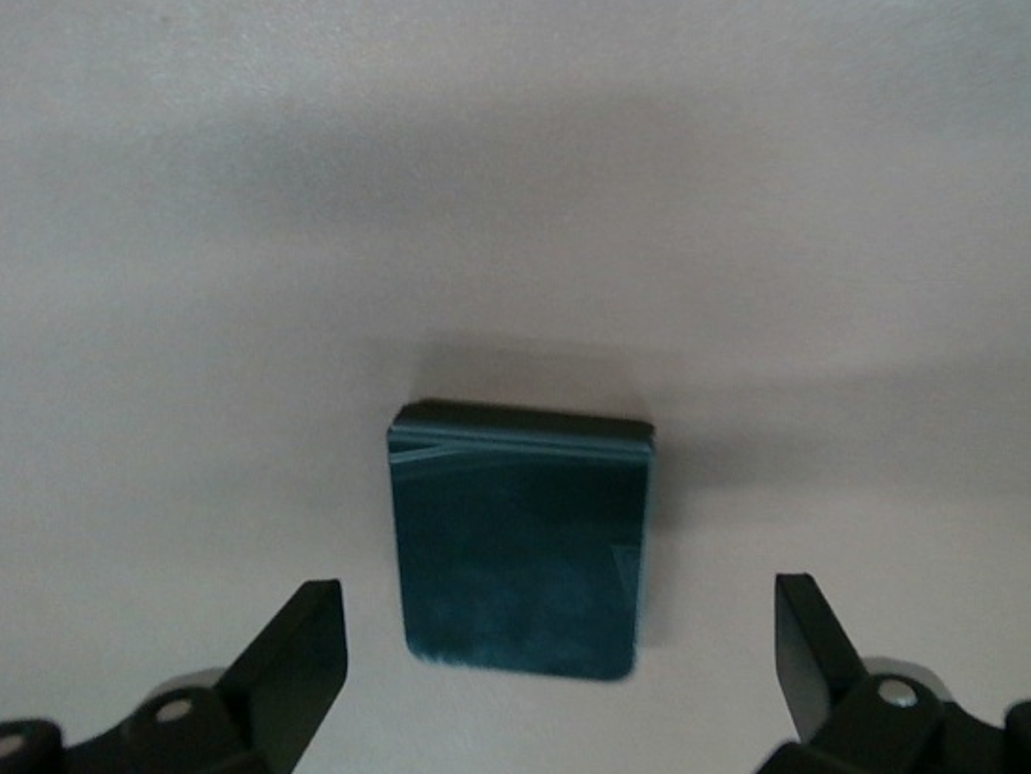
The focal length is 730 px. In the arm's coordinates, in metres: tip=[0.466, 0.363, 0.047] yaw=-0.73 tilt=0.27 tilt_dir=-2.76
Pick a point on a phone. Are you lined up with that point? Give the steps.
Phone: pixel (523, 540)
Going straight down, the gripper lands at: (581, 506)
Offset right in the picture ≈ -0.017 m
Offset up in the picture ≈ -0.013 m
Picture right, in the arm's axes = (cos(yaw), sin(yaw)) = (cos(-0.73), sin(-0.73)) = (0.745, -0.667)
Picture up, in the arm's axes = (-sin(yaw), cos(yaw)) = (0.667, 0.745)
Move = offset right · picture right + offset up · picture up = -0.017 · (0.745, -0.667) + (-0.013) · (0.667, 0.745) = (-0.021, 0.002) m
New position = tip + move = (0.466, 0.363) + (-0.021, 0.002) = (0.445, 0.365) m
Length of the move = √((-0.021)² + 0.002²) = 0.021 m
Lined up (within 0.02 m)? 0.021 ≥ 0.02, so no
